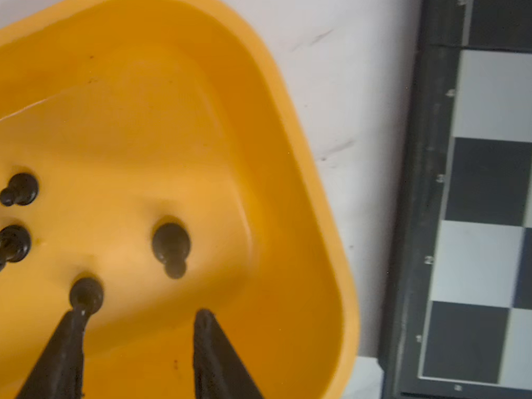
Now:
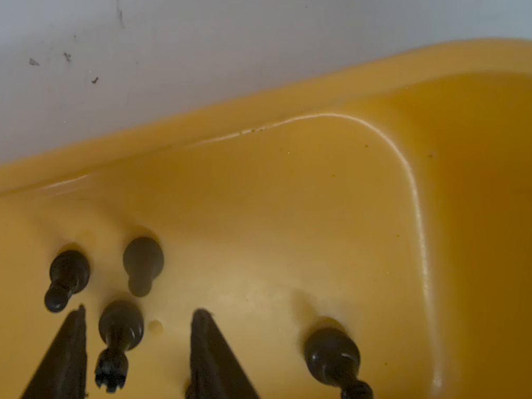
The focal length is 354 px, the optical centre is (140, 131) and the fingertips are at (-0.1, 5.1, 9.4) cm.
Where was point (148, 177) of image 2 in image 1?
[20, 127]
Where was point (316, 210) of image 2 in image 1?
[144, 134]
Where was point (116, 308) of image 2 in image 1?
[8, 230]
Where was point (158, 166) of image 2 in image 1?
[27, 119]
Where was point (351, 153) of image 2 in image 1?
[161, 88]
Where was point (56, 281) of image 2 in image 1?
out of view
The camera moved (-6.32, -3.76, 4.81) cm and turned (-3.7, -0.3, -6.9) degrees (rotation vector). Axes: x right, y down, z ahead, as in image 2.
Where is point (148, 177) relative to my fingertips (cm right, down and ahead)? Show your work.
Match in image 1: (20, 127)
Lens distortion: small
With the camera's turn undone = (20, 127) rotated by (3.7, 0.3, 6.9) degrees = (24, 90)
Parallax in x = 24 - 148 = -124 px
Pixels from centre = 24 - 140 = -116 px
Depth = (focal length * move right - pixels from centre * move ahead) / parallax = (354 * (-6.32) - (-116) * 4.81) / (-124) = (-2237.28 - (-557.96)) / (-124) = -1679.32 / (-124) = 13.5 cm
Right of the camera ≈ 0.3 cm
Down from the camera ≈ 1.6 cm
Offset = (right, down, depth) - fingertips = (0.3, 1.6, 13.5) - (-0.1, 5.1, 9.4) = (0.4, -3.5, 4.1) cm
If I closed now, would that point be between the fingertips? no
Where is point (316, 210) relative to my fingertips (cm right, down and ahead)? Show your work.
Match in image 1: (144, 134)
Lens distortion: small
With the camera's turn undone = (144, 134) rotated by (3.7, 0.3, 6.9) degrees = (147, 112)
Parallax in x = 147 - 316 = -169 px
Pixels from centre = 147 - 140 = 7 px
Depth = (focal length * move right - pixels from centre * move ahead) / parallax = (354 * (-6.32) - 7 * 4.81) / (-169) = (-2237.28 - 33.67) / (-169) = -2270.95 / (-169) = 13.4 cm
Right of the camera ≈ 6.7 cm
Down from the camera ≈ 2.8 cm
Offset = (right, down, depth) - fingertips = (6.7, 2.8, 13.4) - (-0.1, 5.1, 9.4) = (6.8, -2.3, 4.0) cm
If I closed now, would that point be between the fingertips? no
